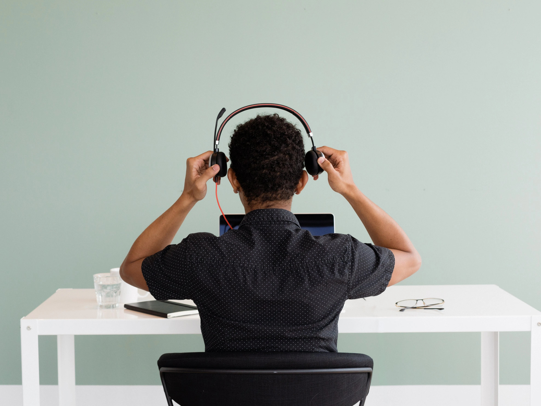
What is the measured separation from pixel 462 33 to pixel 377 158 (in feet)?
2.29

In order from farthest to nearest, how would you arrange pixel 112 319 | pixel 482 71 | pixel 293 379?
1. pixel 482 71
2. pixel 112 319
3. pixel 293 379

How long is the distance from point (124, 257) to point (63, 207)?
371 millimetres

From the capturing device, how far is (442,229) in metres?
2.37

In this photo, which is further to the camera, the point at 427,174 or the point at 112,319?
the point at 427,174

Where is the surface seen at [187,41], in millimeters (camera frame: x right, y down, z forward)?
(-386, -752, 2350)

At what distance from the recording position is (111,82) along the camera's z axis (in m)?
2.36

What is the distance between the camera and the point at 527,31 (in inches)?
91.8

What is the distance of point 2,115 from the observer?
2368 millimetres

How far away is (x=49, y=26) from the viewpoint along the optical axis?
92.5 inches

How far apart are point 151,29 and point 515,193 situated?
187cm

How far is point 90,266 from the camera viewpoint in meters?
2.40

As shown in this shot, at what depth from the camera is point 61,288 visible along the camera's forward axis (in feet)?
7.25

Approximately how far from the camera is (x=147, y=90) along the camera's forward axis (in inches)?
92.9

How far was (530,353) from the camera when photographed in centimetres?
218

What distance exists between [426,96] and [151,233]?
1629mm

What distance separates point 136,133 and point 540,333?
182 centimetres

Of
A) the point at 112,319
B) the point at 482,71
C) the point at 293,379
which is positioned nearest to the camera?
the point at 293,379

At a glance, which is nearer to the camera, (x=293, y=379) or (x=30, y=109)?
(x=293, y=379)

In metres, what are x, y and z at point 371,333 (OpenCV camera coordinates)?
(0.49, 0.63, 2.44)

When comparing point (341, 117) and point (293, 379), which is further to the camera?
point (341, 117)

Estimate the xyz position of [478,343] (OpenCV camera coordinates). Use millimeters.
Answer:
(996, 674, 2403)

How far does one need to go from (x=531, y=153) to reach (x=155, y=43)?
1833mm
